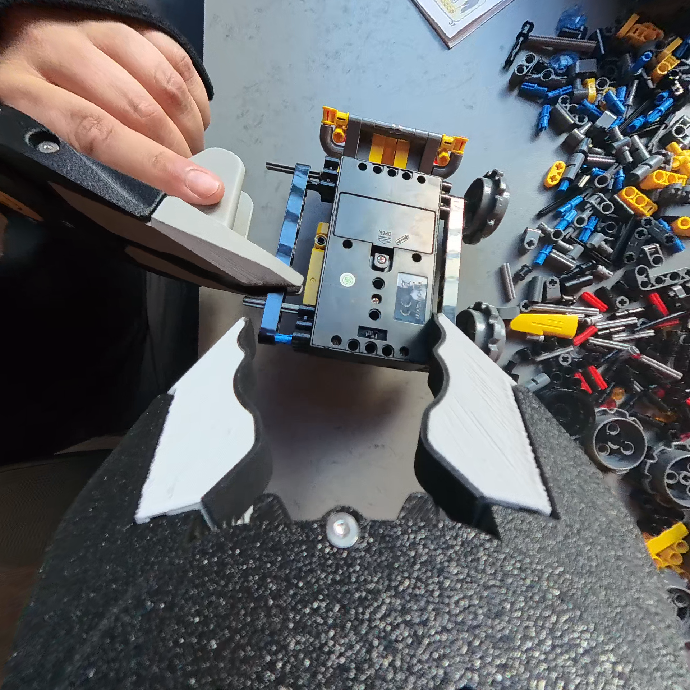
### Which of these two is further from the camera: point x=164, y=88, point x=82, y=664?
Point x=164, y=88 is the farther one.

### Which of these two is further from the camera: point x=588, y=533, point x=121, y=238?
Point x=121, y=238 is the farther one.

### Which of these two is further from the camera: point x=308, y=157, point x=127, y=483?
Point x=308, y=157 is the farther one.

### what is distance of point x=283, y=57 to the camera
It's roughly 0.209m from the lens.

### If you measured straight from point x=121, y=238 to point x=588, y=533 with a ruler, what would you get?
They're about 0.195m apart.

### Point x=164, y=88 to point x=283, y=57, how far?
0.126m

